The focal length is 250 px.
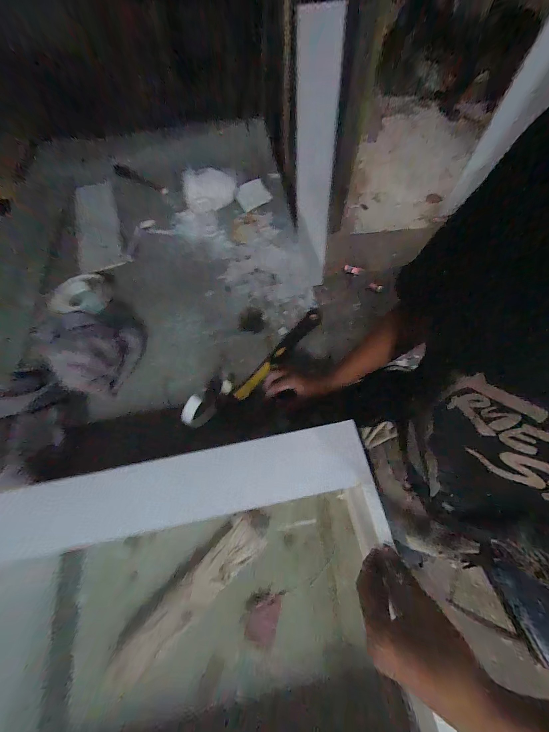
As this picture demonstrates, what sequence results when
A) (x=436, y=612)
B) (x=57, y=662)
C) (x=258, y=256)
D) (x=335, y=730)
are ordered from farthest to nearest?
(x=258, y=256) → (x=57, y=662) → (x=335, y=730) → (x=436, y=612)

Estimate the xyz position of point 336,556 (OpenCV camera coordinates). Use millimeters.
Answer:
(104, 318, 412)

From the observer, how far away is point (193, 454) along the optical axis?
0.373m

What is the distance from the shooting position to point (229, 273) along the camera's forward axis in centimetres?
69.4

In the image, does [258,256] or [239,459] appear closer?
[239,459]

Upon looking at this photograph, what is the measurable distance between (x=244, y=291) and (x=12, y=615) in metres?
0.728

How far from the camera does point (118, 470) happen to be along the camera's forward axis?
0.362m

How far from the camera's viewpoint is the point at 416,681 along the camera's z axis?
23.3 cm

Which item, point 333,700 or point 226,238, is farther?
point 226,238

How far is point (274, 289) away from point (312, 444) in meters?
0.432

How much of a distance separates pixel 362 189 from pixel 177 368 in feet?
1.694

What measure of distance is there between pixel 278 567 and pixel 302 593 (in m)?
0.049

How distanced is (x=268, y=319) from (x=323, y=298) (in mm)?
149

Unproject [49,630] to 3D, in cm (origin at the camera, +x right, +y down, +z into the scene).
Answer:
(-35.9, 42.1, 39.4)

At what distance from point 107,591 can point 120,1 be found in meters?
0.983

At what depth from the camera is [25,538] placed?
1.039 feet

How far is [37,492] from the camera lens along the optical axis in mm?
346

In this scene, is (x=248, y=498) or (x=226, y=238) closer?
(x=248, y=498)

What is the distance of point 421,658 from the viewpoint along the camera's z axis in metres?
0.242

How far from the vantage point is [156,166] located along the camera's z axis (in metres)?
0.730

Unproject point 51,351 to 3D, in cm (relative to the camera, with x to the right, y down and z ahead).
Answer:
(-44.8, -2.9, 49.6)

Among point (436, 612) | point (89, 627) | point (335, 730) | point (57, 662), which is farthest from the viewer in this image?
point (89, 627)

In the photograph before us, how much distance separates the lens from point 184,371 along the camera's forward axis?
57.2cm
